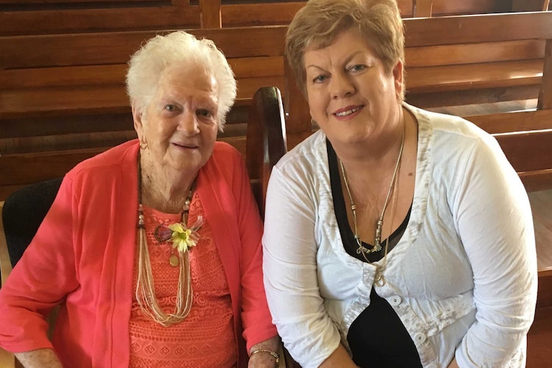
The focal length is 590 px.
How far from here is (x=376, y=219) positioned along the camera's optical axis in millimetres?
1213

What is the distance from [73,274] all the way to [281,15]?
8.82 feet

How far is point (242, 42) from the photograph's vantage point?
80.0 inches

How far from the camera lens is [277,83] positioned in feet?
8.94

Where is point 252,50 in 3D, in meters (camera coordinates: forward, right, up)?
(2.05, -0.08, 0.46)

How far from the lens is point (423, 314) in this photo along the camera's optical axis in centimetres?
120

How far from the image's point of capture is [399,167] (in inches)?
47.3

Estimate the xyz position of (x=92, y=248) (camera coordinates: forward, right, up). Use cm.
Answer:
(129, -40, -14)

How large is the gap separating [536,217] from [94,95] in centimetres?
199

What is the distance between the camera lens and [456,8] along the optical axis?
4141 mm

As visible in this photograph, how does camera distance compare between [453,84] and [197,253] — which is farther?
[453,84]

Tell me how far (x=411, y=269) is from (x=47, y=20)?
289 centimetres

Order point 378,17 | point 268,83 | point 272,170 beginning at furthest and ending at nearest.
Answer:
point 268,83 → point 272,170 → point 378,17

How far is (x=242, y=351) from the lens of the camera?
142 cm

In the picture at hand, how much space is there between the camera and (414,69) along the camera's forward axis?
313 cm

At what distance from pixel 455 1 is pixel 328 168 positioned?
334cm

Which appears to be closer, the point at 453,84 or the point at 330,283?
the point at 330,283

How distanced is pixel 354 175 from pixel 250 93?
1.51 metres

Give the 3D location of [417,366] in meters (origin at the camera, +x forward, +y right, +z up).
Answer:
(1.23, 0.30, -0.38)

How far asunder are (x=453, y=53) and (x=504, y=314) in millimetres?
2371

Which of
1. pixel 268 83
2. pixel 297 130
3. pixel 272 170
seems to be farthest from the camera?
pixel 268 83

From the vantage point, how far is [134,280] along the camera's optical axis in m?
1.32

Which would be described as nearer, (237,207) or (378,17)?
(378,17)
